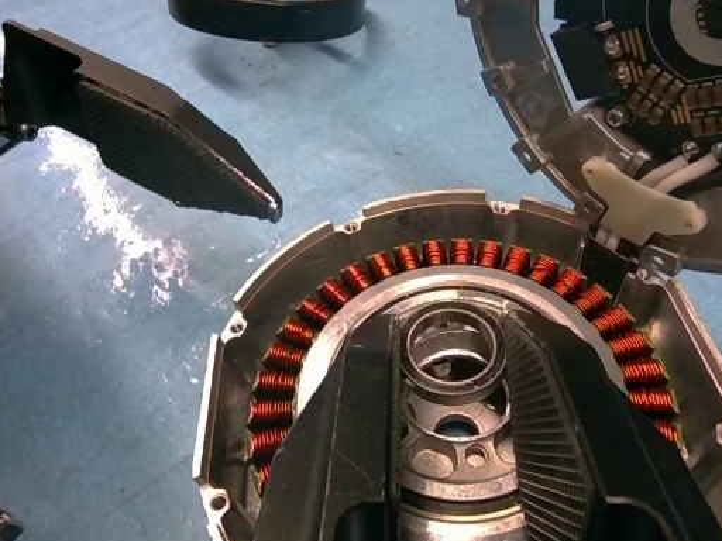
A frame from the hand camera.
how far is it the spot at (566, 451) to the spot at (647, 296)
In inches, please. Format: JSON
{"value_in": 2.2}
What's the distance from my viewpoint to the spot at (647, 296) in inches? Format: JSON
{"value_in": 4.3}
Does the spot at (430, 328) fall at a range of less than 7.8 in from the camera? Format: JSON
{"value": true}
The spot at (588, 73) is how far from the camera in inches? Format: JSON
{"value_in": 4.0}
how about the spot at (102, 417), is it farther than 4 in from the camera
Format: JSON
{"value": true}
